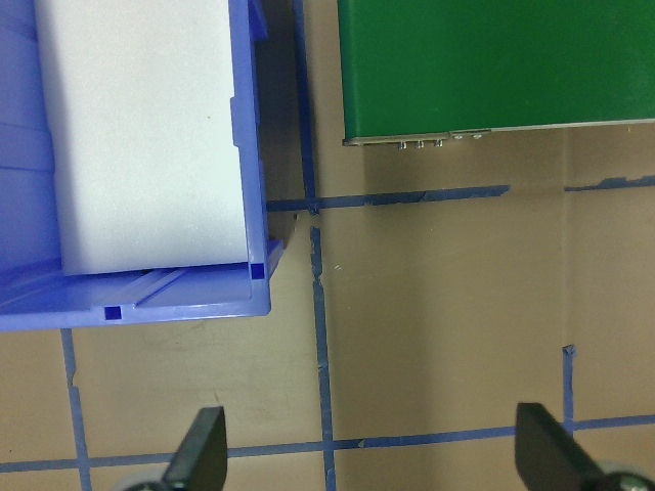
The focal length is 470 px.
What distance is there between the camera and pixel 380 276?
448mm

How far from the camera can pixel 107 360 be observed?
45.5 centimetres

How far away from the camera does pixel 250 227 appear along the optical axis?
303mm

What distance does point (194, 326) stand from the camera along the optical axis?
1.482ft

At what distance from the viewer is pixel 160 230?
40.6cm

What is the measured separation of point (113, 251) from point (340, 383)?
241mm

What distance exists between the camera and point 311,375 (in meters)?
0.46

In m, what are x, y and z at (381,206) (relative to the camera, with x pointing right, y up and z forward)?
(0.046, 0.037, 0.440)

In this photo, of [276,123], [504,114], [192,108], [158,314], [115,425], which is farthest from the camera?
[115,425]

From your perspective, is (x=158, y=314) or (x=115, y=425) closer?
(x=158, y=314)

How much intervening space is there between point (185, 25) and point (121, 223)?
174 mm

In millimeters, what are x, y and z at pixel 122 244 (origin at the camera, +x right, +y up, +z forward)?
(-179, 1, 405)

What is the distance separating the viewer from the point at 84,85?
15.42 inches

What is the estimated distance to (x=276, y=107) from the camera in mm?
427

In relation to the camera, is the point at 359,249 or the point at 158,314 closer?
the point at 158,314

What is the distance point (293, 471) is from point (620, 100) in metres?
0.44

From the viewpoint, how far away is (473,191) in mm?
440

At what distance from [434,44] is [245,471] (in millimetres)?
426

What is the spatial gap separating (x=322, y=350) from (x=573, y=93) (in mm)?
306

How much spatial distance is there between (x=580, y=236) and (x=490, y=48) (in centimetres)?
20.3

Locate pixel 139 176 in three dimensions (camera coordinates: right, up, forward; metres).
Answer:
(-0.163, 0.059, 0.401)

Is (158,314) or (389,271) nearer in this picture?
(158,314)

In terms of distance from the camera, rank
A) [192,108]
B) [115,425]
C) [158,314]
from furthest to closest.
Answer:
[115,425], [192,108], [158,314]
